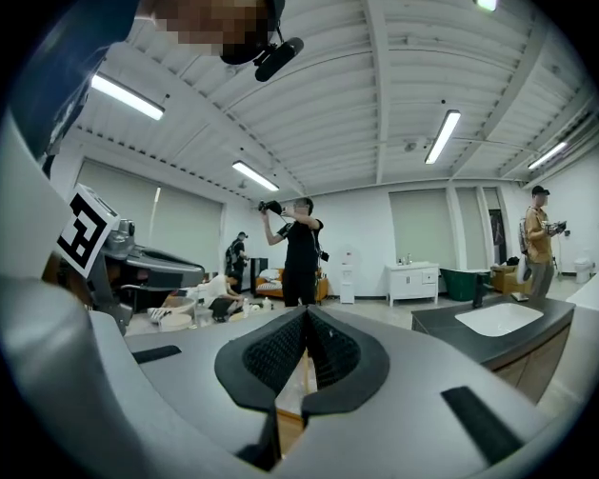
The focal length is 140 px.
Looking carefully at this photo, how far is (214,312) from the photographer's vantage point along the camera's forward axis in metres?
1.99

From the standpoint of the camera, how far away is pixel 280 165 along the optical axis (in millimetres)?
2541

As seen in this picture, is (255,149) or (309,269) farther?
(255,149)

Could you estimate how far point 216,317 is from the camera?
1980mm

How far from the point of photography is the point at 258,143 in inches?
77.10

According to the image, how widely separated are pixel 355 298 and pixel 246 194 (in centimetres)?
390.3

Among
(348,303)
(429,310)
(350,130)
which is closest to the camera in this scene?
(429,310)

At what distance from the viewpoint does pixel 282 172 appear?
2645mm

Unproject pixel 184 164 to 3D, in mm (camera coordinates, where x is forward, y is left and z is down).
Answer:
(2253, 2317, -1478)

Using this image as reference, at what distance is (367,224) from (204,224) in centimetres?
382.3

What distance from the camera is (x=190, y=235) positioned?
287.4 centimetres

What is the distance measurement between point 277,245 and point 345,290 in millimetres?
2077

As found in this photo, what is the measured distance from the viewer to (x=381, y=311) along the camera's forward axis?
2.12m

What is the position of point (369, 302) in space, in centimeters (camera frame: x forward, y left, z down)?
(264.5, -144.5, 131.5)

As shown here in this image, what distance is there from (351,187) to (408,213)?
4.639ft

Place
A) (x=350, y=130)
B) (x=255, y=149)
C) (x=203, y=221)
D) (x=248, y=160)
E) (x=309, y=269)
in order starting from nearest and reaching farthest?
(x=309, y=269) < (x=350, y=130) < (x=255, y=149) < (x=248, y=160) < (x=203, y=221)

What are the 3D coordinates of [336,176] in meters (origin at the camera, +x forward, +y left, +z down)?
(2.962, -0.815, -1.399)

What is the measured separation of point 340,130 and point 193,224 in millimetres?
3488

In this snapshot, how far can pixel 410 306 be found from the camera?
6.805 ft

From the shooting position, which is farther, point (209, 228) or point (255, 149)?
point (209, 228)

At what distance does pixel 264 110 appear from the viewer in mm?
1390

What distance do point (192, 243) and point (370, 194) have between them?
423.8 centimetres

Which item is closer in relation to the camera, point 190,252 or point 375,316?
point 375,316
